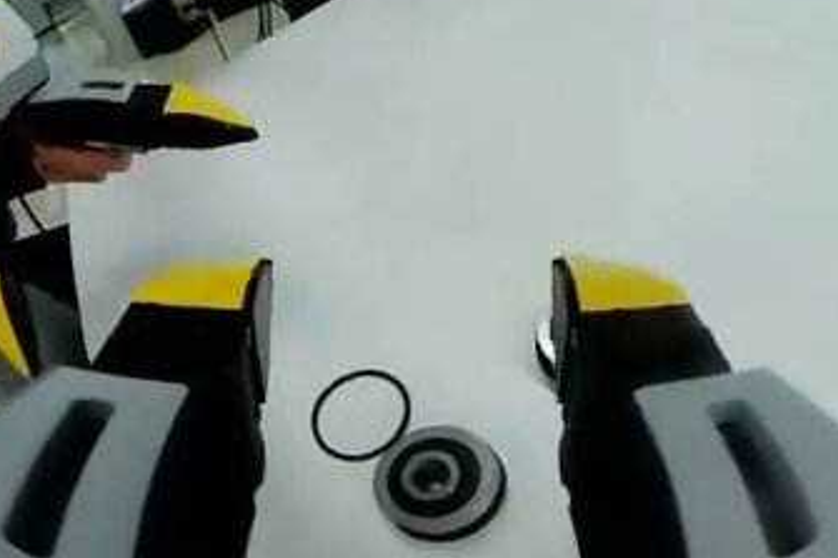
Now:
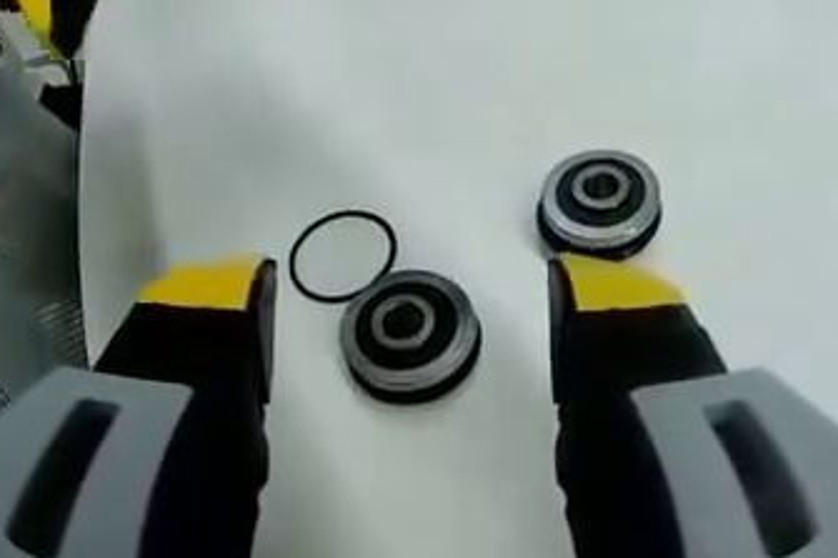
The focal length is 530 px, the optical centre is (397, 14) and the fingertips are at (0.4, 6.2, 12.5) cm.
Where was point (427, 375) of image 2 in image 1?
[459, 517]
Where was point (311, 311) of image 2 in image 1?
[342, 470]
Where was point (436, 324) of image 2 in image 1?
[461, 474]
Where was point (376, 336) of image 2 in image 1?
[408, 491]
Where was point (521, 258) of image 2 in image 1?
[527, 389]
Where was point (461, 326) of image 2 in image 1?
[485, 473]
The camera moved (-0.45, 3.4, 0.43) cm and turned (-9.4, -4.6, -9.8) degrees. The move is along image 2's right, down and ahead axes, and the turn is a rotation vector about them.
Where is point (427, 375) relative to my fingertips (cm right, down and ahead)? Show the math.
Match in image 1: (459, 517)
Lens distortion: too large to triangulate
Estimated depth ≈ 12.1 cm
Right of the camera ≈ 0.8 cm
Down from the camera ≈ 9.9 cm
Offset = (right, down, depth) - fingertips = (0.8, 9.9, 12.1) - (0.4, 6.2, 12.5) = (0.4, 3.7, -0.4) cm
Would closing now pinch that exact spot? no
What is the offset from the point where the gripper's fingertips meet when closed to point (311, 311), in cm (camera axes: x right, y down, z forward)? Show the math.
Match in image 1: (342, 470)
Lens distortion: too large to triangulate
Estimated depth ≈ 16.6 cm
Right of the camera ≈ -3.1 cm
Down from the camera ≈ 10.6 cm
Offset = (right, down, depth) - fingertips = (-3.1, 10.6, 16.6) - (0.4, 6.2, 12.5) = (-3.5, 4.4, 4.1) cm
Would closing now pinch that exact spot? no
